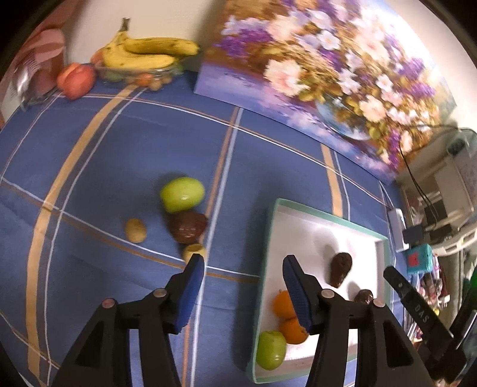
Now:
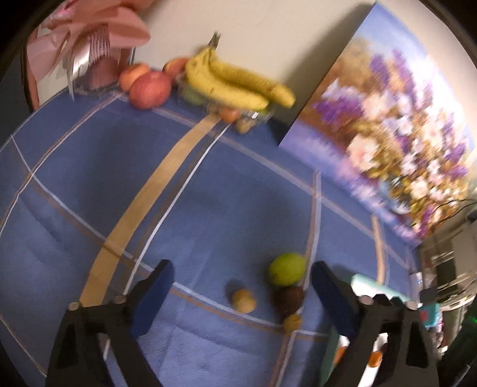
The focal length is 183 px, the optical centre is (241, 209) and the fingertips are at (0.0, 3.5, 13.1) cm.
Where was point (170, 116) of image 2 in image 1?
[96, 96]
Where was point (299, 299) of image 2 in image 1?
[200, 227]
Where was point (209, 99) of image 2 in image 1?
[124, 72]
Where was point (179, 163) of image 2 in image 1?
[95, 129]
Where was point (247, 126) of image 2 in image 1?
[159, 83]
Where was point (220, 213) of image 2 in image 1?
[123, 158]
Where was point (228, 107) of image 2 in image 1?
[141, 73]
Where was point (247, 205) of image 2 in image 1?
[149, 146]
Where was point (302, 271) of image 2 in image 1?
[202, 196]
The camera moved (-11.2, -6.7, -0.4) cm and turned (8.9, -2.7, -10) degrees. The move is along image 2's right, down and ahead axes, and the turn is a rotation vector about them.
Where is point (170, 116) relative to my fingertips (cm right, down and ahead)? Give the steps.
Match in image 1: (96, 96)
Lens distortion: too large to triangulate
Depth ≈ 27.0 cm
Right of the camera ≈ -12.1 cm
Down from the camera ≈ -16.0 cm
Offset = (right, down, depth) - fingertips = (-12.1, -16.0, 27.0) - (0.0, 3.5, 13.1) = (-12.1, -19.5, 13.9) cm
Would the fingertips close on that exact spot? no
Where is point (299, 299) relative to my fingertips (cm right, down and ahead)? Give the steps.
Match in image 1: (200, 227)
Lens distortion: too large to triangulate
Depth ≈ 18.4 cm
Right of the camera ≈ 6.6 cm
Down from the camera ≈ 10.4 cm
Offset = (right, down, depth) - fingertips = (6.6, 10.4, 18.4) - (0.0, 3.5, 13.1) = (6.6, 6.9, 5.3) cm
Would the fingertips close on that exact spot? no
